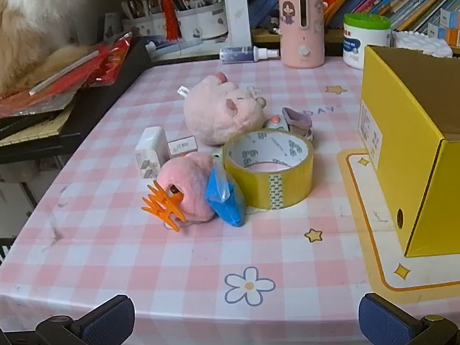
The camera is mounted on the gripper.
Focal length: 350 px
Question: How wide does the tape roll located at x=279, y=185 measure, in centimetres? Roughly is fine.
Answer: 8 cm

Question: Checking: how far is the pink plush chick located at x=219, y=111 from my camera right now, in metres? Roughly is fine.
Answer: 0.36 m

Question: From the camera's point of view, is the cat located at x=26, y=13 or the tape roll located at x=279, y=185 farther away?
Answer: the cat

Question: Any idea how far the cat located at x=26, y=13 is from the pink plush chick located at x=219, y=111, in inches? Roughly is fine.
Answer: 20 in

